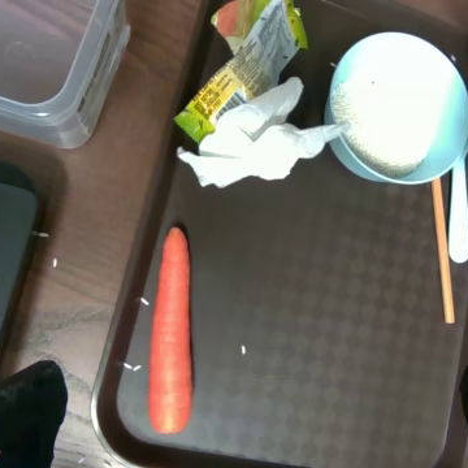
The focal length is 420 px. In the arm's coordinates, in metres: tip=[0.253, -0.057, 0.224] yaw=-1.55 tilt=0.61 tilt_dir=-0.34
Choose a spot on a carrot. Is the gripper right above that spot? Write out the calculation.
Carrot: pixel (169, 372)
Where the gripper would land: (190, 312)
Gap right in the picture: about -0.015 m
Gap up in the picture: about -0.039 m
Picture right, in the arm's axes = (cos(yaw), sin(yaw)) = (cos(-1.55), sin(-1.55)) = (0.021, -1.000)
Picture up, in the arm's axes = (-sin(yaw), cos(yaw)) = (1.000, 0.021)
Move = gap right * picture right + gap up * picture up = -0.015 * (0.021, -1.000) + (-0.039) * (1.000, 0.021) = (-0.039, 0.014) m
Goal = tip + move = (0.253, -0.057) + (-0.039, 0.014) = (0.214, -0.043) m
Length of the move = sqrt((-0.039)^2 + 0.014^2) = 0.041 m
Lined up (within 0.02 m)? 0.041 >= 0.02, so no
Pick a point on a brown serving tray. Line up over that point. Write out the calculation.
Brown serving tray: pixel (313, 246)
Where the gripper would land: (190, 312)
Gap right in the picture: about 0.097 m
Gap up in the picture: about 0.052 m
Picture right, in the arm's axes = (cos(yaw), sin(yaw)) = (cos(-1.55), sin(-1.55)) = (0.021, -1.000)
Picture up, in the arm's axes = (-sin(yaw), cos(yaw)) = (1.000, 0.021)
Move = gap right * picture right + gap up * picture up = 0.097 * (0.021, -1.000) + 0.052 * (1.000, 0.021) = (0.054, -0.096) m
Goal = tip + move = (0.253, -0.057) + (0.054, -0.096) = (0.307, -0.153) m
Length of the move = sqrt(0.054^2 + (-0.096)^2) = 0.110 m
Already lined up (within 0.02 m)? 0.110 >= 0.02, so no
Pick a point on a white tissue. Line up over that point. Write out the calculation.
White tissue: pixel (256, 144)
Where the gripper would land: (190, 312)
Gap right in the picture: about 0.042 m
Gap up in the picture: about 0.122 m
Picture right, in the arm's axes = (cos(yaw), sin(yaw)) = (cos(-1.55), sin(-1.55)) = (0.021, -1.000)
Picture up, in the arm's axes = (-sin(yaw), cos(yaw)) = (1.000, 0.021)
Move = gap right * picture right + gap up * picture up = 0.042 * (0.021, -1.000) + 0.122 * (1.000, 0.021) = (0.123, -0.039) m
Goal = tip + move = (0.253, -0.057) + (0.123, -0.039) = (0.376, -0.096) m
Length of the move = sqrt(0.123^2 + (-0.039)^2) = 0.129 m
Already lined up (within 0.02 m)? 0.129 >= 0.02, so no
